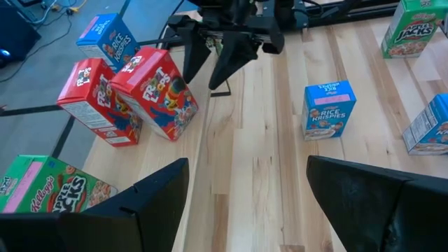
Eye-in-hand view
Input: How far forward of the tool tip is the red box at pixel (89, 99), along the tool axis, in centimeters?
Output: Roughly 17.2 centimeters ahead of the tips.
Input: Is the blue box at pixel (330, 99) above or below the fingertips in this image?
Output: In the image, the blue box at pixel (330, 99) is above the fingertips.
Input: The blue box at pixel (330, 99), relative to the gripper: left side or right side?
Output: The answer is right.
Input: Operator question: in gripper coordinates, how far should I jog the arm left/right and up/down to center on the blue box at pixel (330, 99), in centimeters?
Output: The gripper should go 15.8 centimeters right and 2.5 centimeters down.
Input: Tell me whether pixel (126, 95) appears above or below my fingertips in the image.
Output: Pixel (126, 95) appears above the fingertips in the image.
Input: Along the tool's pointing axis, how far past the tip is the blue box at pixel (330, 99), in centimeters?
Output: Roughly 26.4 centimeters.
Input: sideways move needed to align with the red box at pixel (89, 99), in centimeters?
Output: It comes to 17.7 centimeters left.
